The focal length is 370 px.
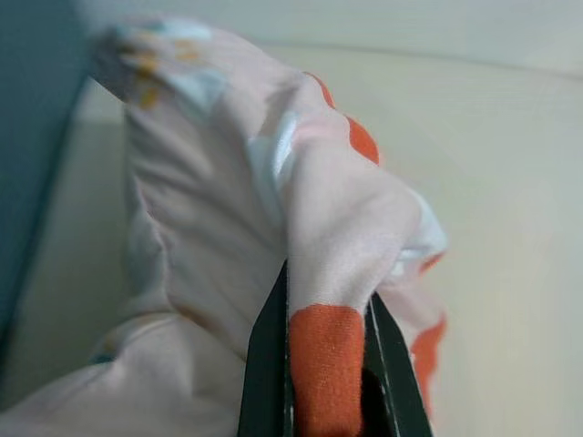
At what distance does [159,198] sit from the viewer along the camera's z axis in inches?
6.51

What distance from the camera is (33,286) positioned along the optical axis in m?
0.28

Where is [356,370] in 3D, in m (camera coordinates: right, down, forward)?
(0.011, 0.027, 0.065)

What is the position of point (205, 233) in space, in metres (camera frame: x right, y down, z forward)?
(-0.035, 0.006, 0.145)

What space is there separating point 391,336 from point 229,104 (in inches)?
4.48

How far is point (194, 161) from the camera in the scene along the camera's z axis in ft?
0.52

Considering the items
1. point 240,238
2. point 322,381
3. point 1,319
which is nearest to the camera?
point 322,381

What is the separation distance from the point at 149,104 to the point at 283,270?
130 mm

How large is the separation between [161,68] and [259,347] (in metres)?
0.14

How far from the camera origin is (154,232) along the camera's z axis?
15.8cm

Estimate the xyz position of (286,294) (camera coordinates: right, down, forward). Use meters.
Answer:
(-0.002, 0.016, 0.075)

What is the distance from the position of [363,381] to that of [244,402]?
0.069 feet

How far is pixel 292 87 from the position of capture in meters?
0.15

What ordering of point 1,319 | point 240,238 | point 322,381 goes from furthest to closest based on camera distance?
point 1,319 → point 240,238 → point 322,381

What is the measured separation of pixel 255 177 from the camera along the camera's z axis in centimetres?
11.8

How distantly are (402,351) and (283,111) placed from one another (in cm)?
9.3

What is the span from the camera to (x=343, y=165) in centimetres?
10.6

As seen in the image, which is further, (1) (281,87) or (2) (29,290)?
(2) (29,290)

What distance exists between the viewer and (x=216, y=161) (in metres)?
0.15

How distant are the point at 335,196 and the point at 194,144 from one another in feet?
0.30

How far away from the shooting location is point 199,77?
164 millimetres

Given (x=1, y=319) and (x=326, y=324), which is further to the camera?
(x=1, y=319)

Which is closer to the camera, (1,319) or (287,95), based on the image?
(287,95)
